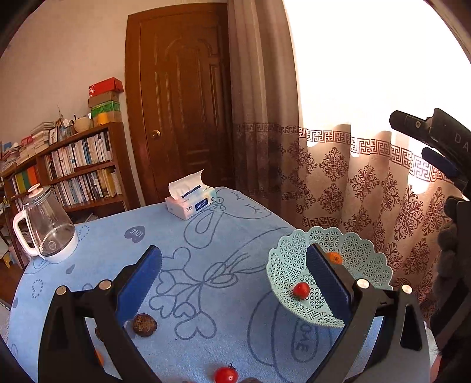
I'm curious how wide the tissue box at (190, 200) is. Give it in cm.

Roughly 13.5 cm.

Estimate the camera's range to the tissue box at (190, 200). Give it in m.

Roughly 0.478 m.

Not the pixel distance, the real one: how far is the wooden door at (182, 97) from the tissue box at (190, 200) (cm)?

Roughly 104.6 cm.

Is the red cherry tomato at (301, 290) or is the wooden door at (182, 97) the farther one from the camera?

The wooden door.

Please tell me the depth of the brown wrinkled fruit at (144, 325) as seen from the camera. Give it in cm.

Roughly 18.5 cm.

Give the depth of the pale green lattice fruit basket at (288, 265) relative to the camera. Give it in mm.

Roughly 289 mm.

